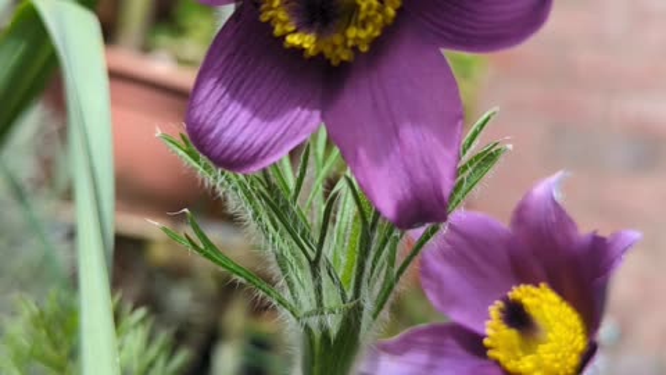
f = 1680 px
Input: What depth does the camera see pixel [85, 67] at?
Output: Roughly 28.1 centimetres from the viewpoint.
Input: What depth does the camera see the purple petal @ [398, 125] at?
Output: Roughly 24.7 centimetres from the viewpoint.
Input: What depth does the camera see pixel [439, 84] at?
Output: Roughly 24.8 centimetres from the viewpoint.
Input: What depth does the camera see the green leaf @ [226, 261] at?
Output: Roughly 25.0 centimetres from the viewpoint.
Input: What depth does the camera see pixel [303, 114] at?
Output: Roughly 25.0 centimetres from the viewpoint.
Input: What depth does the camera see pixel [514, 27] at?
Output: Roughly 24.4 centimetres from the viewpoint.
